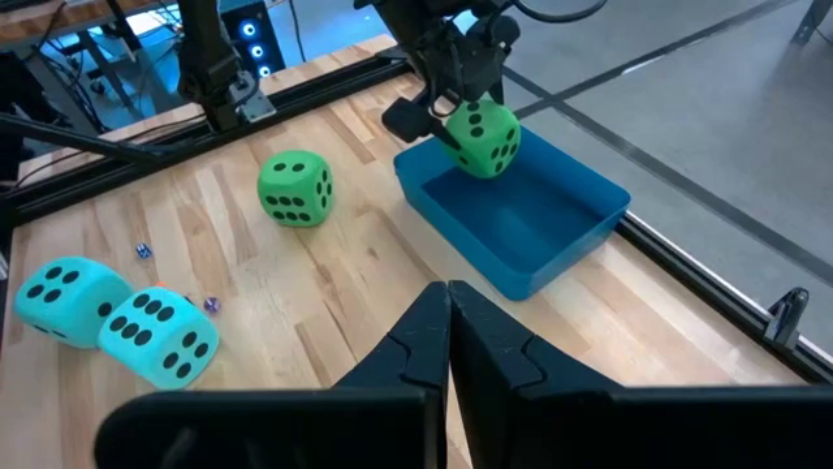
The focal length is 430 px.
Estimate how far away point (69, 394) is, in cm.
46.5
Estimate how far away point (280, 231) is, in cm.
60.0
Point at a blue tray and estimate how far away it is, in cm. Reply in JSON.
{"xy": [525, 220], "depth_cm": 56.6}
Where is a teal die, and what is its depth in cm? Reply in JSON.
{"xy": [160, 338], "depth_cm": 41.0}
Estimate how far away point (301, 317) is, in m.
0.505
